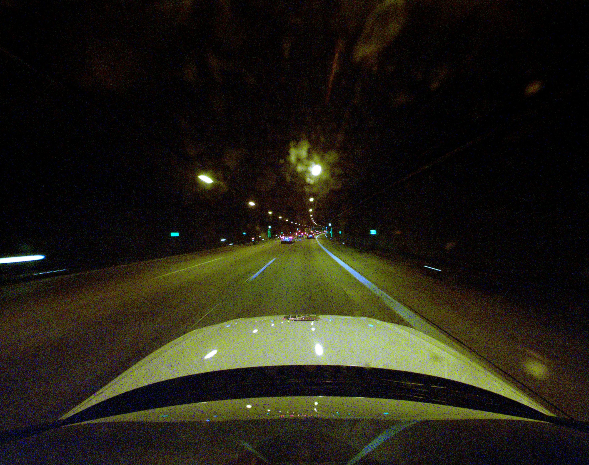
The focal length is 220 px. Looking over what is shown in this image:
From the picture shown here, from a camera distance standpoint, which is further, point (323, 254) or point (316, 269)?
point (323, 254)

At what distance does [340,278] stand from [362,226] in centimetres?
1501

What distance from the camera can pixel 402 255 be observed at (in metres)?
12.0

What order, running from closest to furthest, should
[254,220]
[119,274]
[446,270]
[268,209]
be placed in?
[446,270], [119,274], [268,209], [254,220]

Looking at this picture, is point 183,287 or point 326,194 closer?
point 183,287

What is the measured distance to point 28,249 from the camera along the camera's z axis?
8.43 meters

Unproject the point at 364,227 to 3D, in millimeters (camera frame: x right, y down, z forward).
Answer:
(6134, -366, 20601)

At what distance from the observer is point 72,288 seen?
6.36 metres

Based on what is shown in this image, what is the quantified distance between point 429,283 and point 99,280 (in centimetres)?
1034

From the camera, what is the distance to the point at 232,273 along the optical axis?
814 centimetres

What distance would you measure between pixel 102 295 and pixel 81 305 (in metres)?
0.70

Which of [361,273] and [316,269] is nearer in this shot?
[361,273]

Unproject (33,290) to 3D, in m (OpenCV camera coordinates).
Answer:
(-7.30, 1.63, 6.07)

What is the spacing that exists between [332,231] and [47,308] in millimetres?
50049

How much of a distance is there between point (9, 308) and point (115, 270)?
5.18 m

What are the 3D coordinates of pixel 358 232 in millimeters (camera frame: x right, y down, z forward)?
(6211, 173, 22796)

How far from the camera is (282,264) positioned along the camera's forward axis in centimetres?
1061

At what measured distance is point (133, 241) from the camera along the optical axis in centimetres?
1363

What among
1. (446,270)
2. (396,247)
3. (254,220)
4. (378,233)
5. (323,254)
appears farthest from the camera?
(254,220)

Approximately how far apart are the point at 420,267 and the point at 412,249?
9.34 feet

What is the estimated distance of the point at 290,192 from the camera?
19638 millimetres

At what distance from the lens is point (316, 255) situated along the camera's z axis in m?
14.3

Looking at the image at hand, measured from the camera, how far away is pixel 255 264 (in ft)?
34.7
